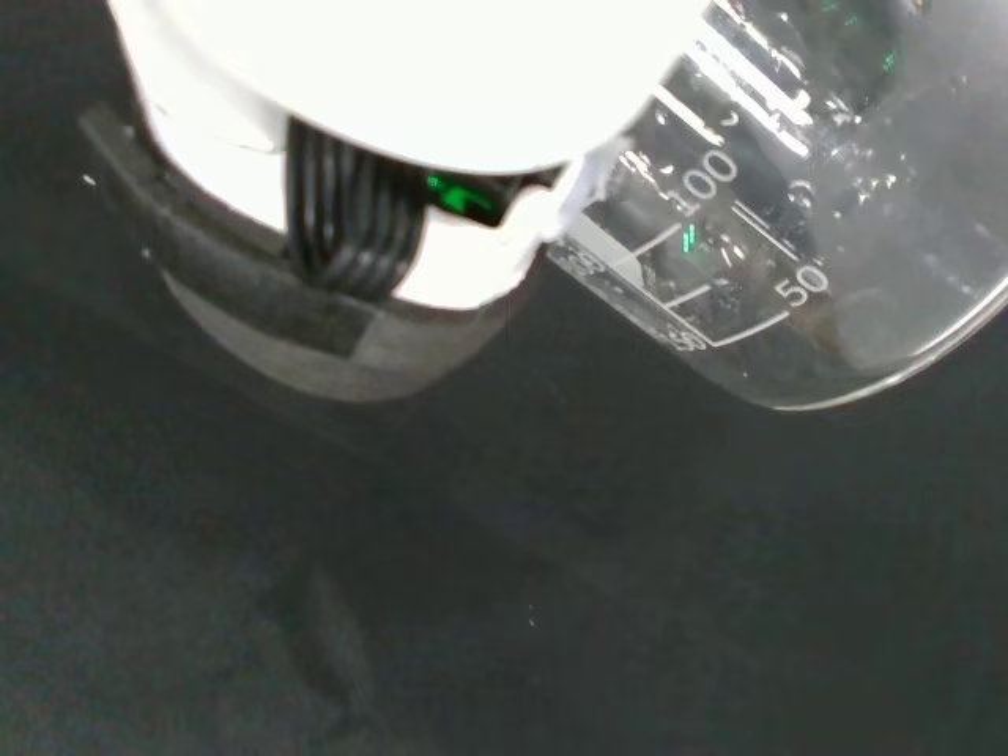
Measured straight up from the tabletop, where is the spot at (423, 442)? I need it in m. 0.000
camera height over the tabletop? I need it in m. 0.275
